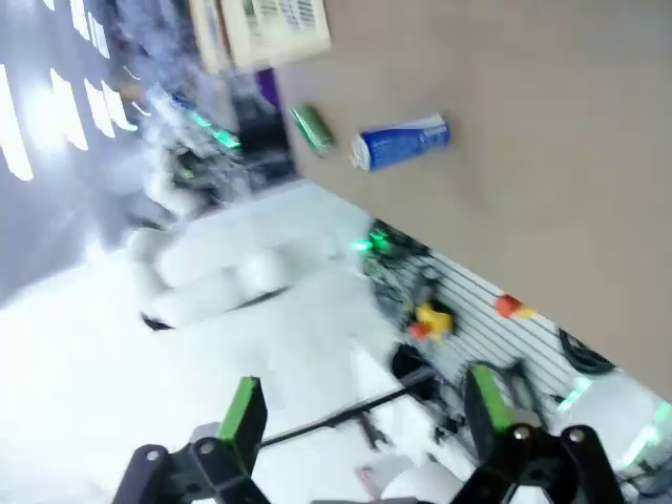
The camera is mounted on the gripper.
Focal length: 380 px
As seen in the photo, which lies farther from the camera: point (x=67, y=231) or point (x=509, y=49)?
point (x=67, y=231)
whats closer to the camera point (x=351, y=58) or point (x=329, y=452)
point (x=351, y=58)
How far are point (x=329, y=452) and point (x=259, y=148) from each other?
2311mm
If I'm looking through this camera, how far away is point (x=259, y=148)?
2612mm
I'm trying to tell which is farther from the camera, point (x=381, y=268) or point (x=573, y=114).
point (x=381, y=268)
